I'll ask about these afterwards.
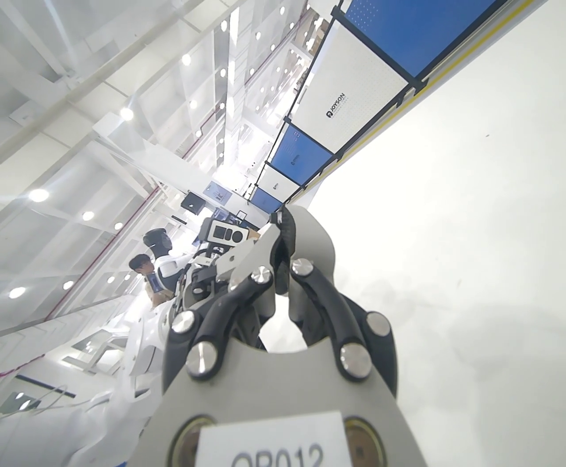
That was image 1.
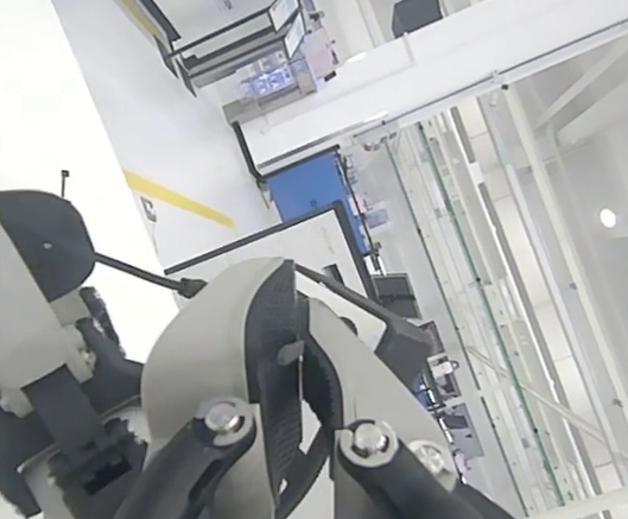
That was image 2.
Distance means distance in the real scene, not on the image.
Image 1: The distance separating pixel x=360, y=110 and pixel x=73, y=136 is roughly 6.0 m.
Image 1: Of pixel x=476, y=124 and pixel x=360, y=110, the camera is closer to pixel x=476, y=124.
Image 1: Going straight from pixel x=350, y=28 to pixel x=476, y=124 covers 2.3 m.
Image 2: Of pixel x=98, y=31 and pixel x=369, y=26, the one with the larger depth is pixel x=369, y=26.
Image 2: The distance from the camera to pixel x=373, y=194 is 5.0 m.
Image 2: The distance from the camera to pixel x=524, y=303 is 4.9 m.
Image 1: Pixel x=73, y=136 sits 4.3 m from the camera.
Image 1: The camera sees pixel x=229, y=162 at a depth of 7.8 m.
